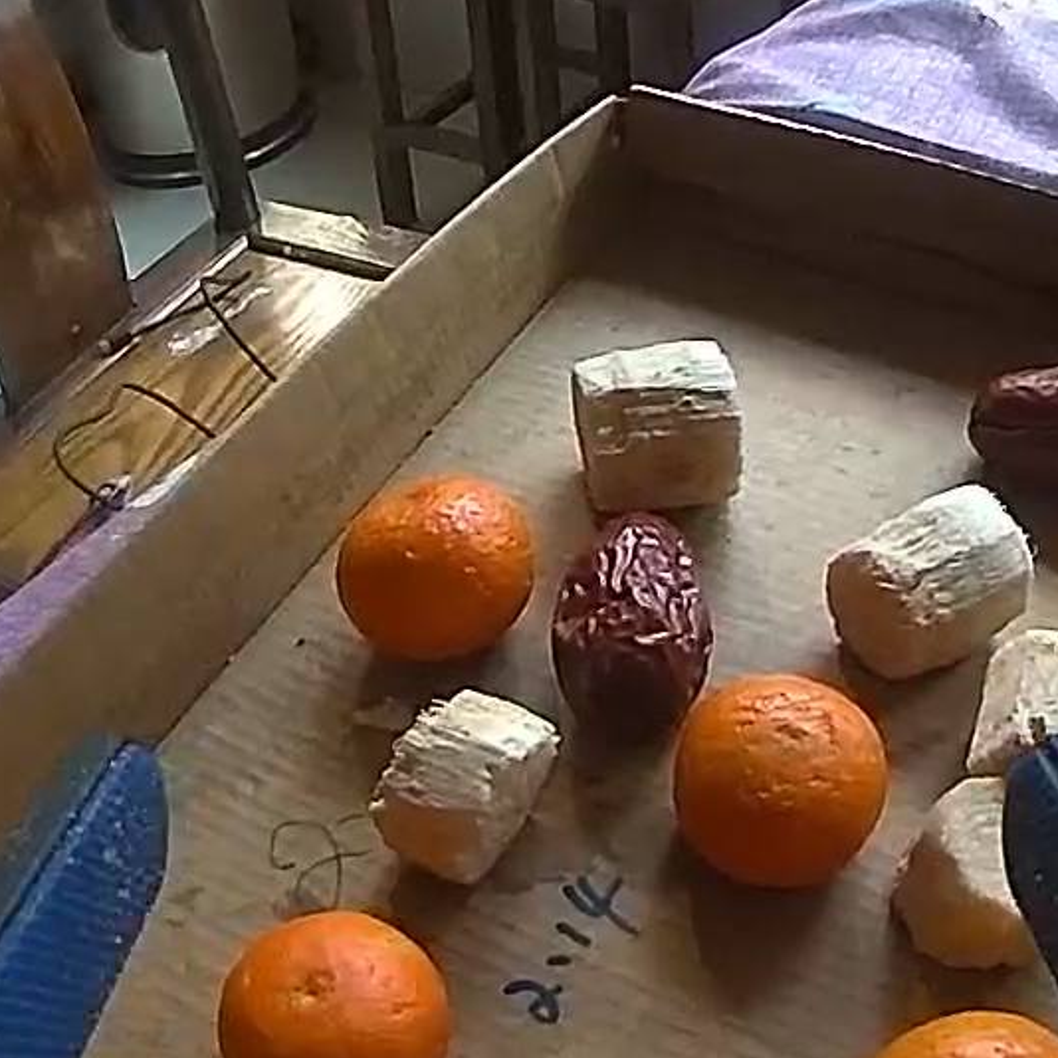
If the wrinkled dark red date located at (629,636) and the smaller orange located at (331,1013) were packed into a tray keeping their left-to-right order from the photo, which end would the smaller orange located at (331,1013) go in, right or left? Left
A crop window is centered on the wrinkled dark red date located at (629,636). To re-center it on the smaller orange located at (331,1013), which way should it slide, right or left? Left
